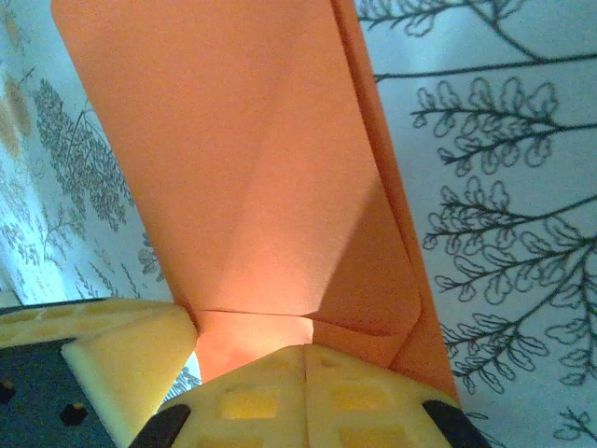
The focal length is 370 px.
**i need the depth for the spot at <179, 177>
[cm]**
It's roughly 10.4 cm from the lens.

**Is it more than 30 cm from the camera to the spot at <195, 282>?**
no

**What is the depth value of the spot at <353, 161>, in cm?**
Roughly 6.6 cm.

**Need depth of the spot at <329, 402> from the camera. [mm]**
64 mm.

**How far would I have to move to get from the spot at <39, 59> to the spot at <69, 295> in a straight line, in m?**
Close to 0.159 m.

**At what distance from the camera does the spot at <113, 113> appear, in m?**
Depth: 0.117 m.

